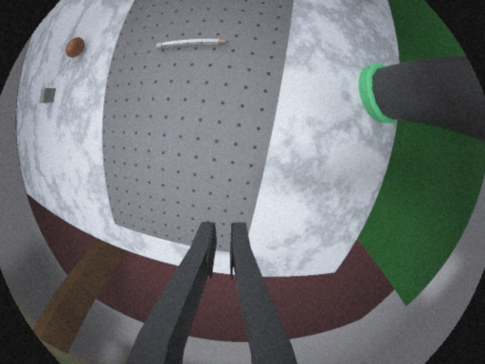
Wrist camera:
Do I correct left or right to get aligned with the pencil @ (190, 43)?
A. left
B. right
A
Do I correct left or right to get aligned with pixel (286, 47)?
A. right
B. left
A
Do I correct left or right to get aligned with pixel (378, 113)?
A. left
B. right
B
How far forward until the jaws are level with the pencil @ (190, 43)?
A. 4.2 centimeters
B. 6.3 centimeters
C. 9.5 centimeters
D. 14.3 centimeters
C
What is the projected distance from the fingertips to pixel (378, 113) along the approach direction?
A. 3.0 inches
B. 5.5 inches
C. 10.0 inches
A
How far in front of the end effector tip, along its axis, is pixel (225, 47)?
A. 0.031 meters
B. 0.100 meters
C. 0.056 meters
B
